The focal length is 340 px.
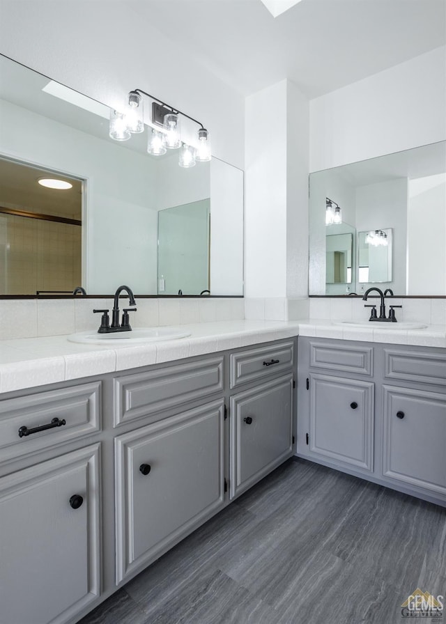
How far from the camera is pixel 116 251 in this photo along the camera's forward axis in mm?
1727

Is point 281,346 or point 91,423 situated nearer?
point 91,423

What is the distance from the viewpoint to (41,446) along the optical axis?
915 millimetres

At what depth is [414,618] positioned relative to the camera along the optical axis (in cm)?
111

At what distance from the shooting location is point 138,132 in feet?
5.88

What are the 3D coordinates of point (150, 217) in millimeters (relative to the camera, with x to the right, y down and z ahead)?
(-398, -521, 1885)

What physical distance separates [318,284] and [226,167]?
3.53 feet

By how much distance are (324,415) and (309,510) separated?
1.67 ft

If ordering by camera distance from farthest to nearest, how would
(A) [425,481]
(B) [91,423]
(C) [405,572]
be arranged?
1. (A) [425,481]
2. (C) [405,572]
3. (B) [91,423]

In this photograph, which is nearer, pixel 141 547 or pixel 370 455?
pixel 141 547

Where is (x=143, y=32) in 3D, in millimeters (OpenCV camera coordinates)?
(-424, -1485, 1812)

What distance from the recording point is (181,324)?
2053 mm

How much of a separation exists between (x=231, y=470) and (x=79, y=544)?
0.74 metres

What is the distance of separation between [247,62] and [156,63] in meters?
0.62

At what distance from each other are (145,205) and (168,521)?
151cm

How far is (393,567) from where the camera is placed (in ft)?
4.30

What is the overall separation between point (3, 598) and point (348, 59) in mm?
2941

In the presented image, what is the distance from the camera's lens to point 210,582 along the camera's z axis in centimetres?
124

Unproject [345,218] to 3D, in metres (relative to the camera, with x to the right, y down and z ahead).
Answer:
(0.88, -0.67, 2.44)

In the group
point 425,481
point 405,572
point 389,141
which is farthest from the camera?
point 389,141

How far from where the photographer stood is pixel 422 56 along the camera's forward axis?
6.86ft

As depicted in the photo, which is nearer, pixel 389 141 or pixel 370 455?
pixel 370 455

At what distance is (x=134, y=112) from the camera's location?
5.79 ft
